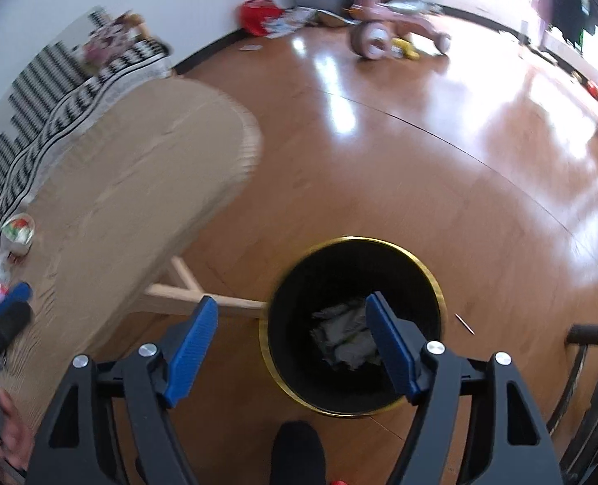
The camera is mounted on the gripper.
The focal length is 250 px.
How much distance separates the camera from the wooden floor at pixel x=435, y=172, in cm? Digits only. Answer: 67.0
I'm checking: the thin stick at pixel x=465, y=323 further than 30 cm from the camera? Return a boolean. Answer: True
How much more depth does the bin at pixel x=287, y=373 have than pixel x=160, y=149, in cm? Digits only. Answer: 7.3
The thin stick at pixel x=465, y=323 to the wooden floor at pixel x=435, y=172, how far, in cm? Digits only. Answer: 45.1
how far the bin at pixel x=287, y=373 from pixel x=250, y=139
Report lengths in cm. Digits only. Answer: 29.9
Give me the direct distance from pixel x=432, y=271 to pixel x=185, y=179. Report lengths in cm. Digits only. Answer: 57.2
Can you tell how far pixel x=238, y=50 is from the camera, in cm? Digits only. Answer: 143.4
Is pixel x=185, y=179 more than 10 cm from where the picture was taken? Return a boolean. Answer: True
